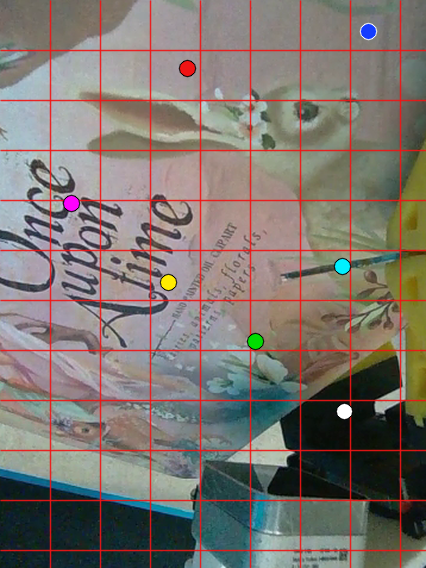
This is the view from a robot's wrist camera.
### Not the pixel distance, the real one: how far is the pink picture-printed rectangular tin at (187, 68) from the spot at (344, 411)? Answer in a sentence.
It comes to 16.7 cm.

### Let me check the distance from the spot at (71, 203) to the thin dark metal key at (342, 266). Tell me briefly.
Around 6.8 cm, point to point.

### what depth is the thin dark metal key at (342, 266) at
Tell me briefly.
Close to 11.0 cm.

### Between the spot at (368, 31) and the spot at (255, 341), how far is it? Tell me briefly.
Around 9.8 cm, point to point.

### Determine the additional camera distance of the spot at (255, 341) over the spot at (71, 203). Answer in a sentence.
The gap is 3.2 cm.

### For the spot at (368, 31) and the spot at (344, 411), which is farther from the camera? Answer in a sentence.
That's the spot at (344, 411).

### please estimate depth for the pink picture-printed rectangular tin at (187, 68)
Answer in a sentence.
Its depth is about 8.2 cm.

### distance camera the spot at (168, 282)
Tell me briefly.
Looks like 13.5 cm.

